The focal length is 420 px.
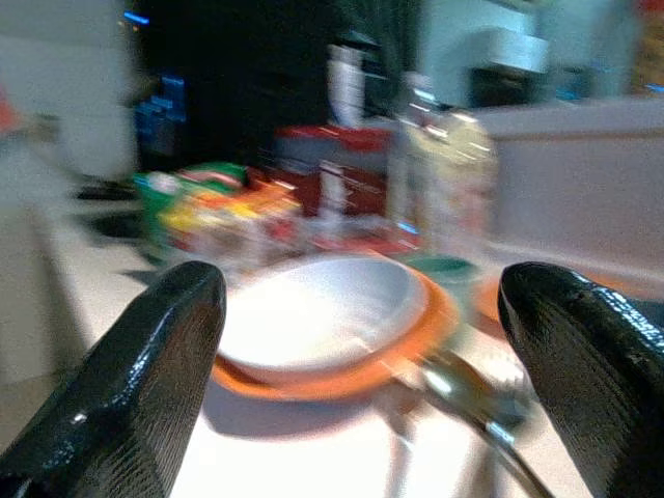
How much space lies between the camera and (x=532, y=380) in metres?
0.090

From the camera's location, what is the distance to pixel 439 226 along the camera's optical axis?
1.855ft

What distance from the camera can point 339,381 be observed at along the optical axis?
0.259 m

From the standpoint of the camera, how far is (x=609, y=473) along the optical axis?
0.067 m

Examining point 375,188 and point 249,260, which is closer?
point 249,260

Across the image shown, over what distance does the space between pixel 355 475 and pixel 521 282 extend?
20.7 cm

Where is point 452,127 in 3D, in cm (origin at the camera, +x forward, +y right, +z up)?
(63.1, 18.0, 17.7)

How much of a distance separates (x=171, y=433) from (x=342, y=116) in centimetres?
73.8

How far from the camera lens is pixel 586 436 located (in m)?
0.072

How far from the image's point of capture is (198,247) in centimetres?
46.1

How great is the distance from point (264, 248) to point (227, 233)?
51 millimetres

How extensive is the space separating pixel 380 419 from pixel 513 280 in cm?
23.5

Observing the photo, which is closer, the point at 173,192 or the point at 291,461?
the point at 291,461

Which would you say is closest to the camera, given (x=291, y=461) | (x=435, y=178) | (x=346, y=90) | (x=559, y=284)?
(x=559, y=284)

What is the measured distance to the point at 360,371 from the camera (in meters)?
0.263

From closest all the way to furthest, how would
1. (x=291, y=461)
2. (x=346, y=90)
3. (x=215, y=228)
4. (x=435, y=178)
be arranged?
(x=291, y=461) → (x=215, y=228) → (x=435, y=178) → (x=346, y=90)

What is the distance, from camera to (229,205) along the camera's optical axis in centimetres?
50.7

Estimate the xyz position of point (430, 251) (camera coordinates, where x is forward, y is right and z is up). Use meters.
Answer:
(0.566, 0.130, -0.009)

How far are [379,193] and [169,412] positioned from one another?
0.551 m

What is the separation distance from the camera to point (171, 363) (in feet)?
0.227

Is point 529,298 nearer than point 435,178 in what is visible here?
Yes

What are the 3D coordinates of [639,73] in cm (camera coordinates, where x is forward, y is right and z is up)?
(61.8, 45.1, 25.3)

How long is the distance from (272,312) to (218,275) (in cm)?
28.2
